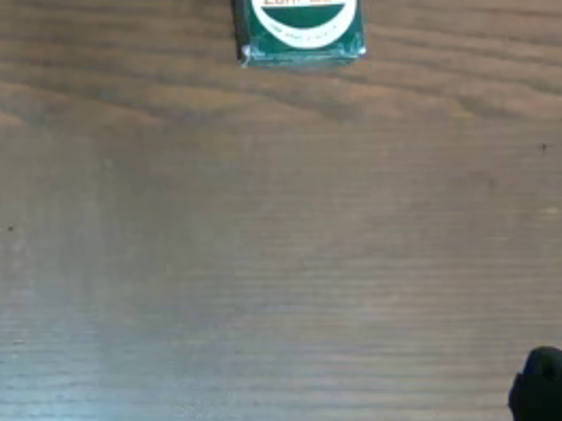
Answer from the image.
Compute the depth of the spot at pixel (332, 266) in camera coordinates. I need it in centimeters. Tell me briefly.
The depth of the spot at pixel (332, 266) is 38.0 centimeters.
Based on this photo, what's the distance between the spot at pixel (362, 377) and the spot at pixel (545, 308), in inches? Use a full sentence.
Going straight from the spot at pixel (362, 377) to the spot at pixel (545, 308) covers 4.3 inches.
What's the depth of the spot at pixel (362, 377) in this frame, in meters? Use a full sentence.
The spot at pixel (362, 377) appears at a camera distance of 0.380 meters.
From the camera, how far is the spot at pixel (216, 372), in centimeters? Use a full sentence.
The range from the camera to the spot at pixel (216, 372) is 36.1 centimeters.
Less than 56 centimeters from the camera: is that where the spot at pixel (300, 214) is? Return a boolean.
True
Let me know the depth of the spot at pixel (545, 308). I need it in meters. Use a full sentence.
The spot at pixel (545, 308) appears at a camera distance of 0.408 meters.
